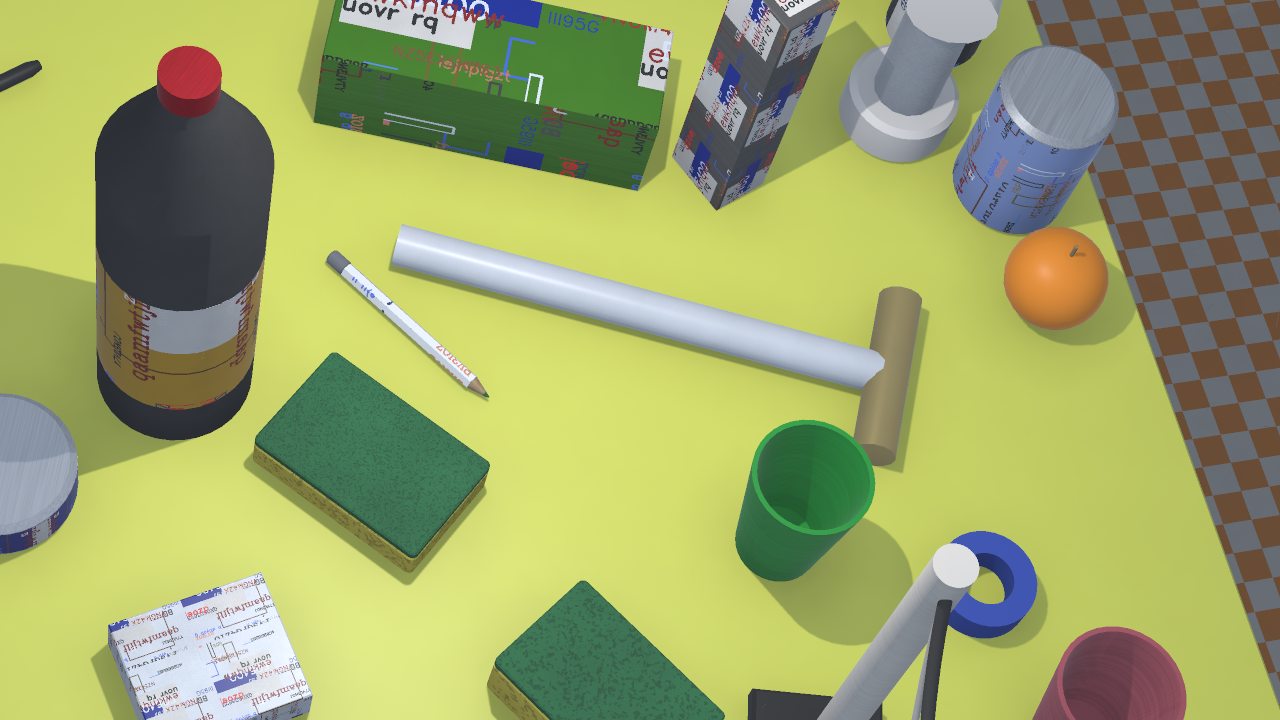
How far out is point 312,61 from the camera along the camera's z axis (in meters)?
1.606

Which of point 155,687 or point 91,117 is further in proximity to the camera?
point 91,117

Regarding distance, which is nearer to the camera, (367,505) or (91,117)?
(367,505)

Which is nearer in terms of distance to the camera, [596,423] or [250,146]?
[250,146]

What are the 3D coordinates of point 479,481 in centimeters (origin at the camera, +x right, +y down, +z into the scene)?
(-9.1, 6.9, 146.9)

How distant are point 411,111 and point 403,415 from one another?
0.656ft

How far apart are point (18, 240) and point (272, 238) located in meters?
0.147

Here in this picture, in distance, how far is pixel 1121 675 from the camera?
1463 millimetres

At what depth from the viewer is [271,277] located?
153.2 centimetres

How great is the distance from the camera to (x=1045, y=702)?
1.442 m

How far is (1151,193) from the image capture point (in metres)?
2.642

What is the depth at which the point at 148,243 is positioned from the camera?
1281 mm

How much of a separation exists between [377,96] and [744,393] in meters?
0.282

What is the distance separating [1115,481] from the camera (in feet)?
5.155

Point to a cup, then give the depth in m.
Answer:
(805, 494), 1.501 m

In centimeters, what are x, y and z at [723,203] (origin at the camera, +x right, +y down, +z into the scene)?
(5.2, -9.7, 160.6)

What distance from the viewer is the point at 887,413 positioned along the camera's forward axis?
5.033 ft

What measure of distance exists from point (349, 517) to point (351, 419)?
57 millimetres

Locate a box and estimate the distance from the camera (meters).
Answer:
(499,82), 1.537 meters
